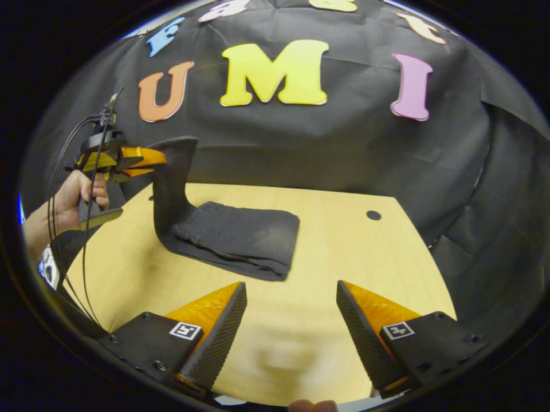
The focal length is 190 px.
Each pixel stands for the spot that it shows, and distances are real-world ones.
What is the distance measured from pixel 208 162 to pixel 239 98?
31.0 centimetres

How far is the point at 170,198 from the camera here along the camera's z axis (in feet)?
1.261

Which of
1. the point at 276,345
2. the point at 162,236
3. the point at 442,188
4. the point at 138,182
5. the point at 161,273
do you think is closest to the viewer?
the point at 276,345

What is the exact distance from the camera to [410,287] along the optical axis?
300 mm

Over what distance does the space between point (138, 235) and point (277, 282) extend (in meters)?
0.469

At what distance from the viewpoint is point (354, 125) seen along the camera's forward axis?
1.641 feet

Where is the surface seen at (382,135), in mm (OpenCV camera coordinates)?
(351, -270, 493)

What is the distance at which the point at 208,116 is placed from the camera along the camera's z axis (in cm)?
57.4

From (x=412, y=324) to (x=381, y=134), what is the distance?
621mm

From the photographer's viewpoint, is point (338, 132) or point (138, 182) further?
point (138, 182)

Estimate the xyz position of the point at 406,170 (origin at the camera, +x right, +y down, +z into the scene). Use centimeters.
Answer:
(47.9, -15.5, 53.8)

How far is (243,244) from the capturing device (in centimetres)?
39.5

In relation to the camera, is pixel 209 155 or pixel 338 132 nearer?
pixel 338 132

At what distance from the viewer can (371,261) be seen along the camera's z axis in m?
0.388

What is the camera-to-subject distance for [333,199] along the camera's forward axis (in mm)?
628

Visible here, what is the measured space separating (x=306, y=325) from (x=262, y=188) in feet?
1.835

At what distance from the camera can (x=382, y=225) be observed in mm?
500

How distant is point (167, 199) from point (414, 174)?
79.9 cm

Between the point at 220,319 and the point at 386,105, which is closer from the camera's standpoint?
the point at 220,319

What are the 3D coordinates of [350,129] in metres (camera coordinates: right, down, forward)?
(0.240, -0.285, 0.513)

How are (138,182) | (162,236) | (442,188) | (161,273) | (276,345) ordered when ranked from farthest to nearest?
(138,182), (442,188), (162,236), (161,273), (276,345)

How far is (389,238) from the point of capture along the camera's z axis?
1.473 ft

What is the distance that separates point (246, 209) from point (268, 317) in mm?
325
